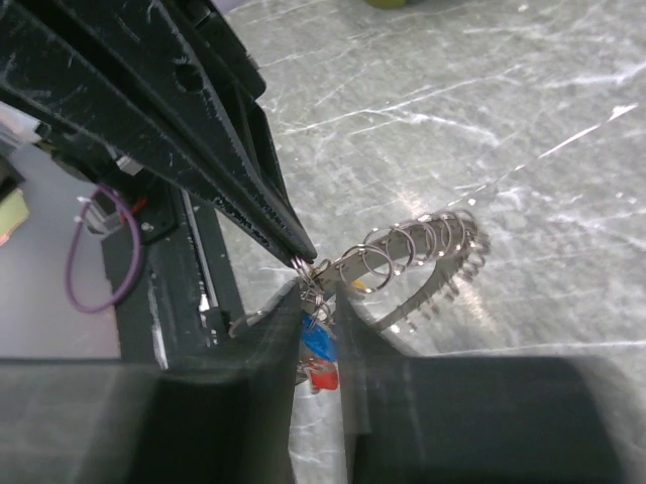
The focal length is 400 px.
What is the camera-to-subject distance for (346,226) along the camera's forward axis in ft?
1.37

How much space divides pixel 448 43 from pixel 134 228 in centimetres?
44.2

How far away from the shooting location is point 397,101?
461mm

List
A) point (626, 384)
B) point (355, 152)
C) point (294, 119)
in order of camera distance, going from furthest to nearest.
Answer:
point (294, 119) → point (355, 152) → point (626, 384)

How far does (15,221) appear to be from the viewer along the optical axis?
605mm

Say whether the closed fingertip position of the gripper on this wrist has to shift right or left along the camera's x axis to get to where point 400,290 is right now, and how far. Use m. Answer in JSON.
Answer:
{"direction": "right", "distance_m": 0.070}

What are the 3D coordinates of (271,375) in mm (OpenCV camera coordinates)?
(-10, 23, 67)

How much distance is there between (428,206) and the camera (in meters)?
0.40

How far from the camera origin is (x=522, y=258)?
0.35 meters

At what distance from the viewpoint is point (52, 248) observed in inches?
21.78

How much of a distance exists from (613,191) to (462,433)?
0.40 m

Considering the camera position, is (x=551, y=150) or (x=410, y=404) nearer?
(x=410, y=404)

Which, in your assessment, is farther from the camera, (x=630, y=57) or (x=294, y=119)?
(x=294, y=119)

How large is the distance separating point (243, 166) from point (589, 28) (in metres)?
0.46

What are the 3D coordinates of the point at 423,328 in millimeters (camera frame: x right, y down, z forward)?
(82, 78, 351)

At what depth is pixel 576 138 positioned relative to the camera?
373 millimetres

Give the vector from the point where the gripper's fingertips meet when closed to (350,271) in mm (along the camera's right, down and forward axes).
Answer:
(14, -5, 22)

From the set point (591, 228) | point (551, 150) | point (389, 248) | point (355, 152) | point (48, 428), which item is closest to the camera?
point (48, 428)

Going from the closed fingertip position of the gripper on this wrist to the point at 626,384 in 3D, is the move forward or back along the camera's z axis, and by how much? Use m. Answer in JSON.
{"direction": "forward", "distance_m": 0.139}

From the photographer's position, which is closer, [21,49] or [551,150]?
[21,49]

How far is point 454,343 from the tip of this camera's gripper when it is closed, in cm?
23.0

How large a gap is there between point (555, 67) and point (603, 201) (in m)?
0.16

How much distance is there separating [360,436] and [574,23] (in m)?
0.53

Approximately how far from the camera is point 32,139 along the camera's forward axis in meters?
0.41

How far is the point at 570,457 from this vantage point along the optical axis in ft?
0.10

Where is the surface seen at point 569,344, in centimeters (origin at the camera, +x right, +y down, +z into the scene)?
(18.8, 8.2, 30.9)

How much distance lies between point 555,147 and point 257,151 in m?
0.32
